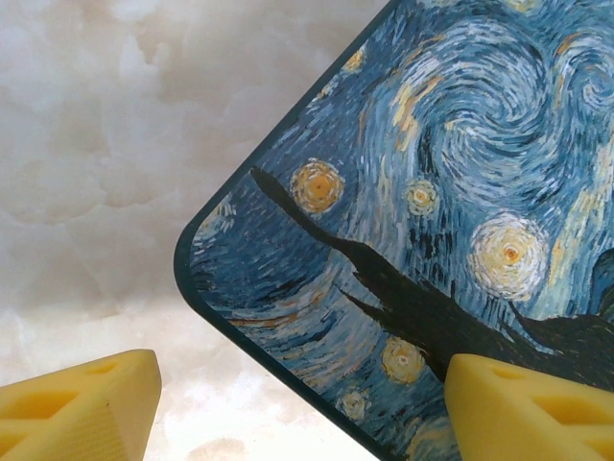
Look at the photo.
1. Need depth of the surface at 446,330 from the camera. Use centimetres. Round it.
approximately 10cm
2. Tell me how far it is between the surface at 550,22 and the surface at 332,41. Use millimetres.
approximately 95mm
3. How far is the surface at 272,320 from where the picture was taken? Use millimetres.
approximately 98mm
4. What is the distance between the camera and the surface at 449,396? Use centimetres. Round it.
approximately 9cm
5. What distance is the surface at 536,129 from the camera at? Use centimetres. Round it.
approximately 11cm
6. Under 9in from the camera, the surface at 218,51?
yes
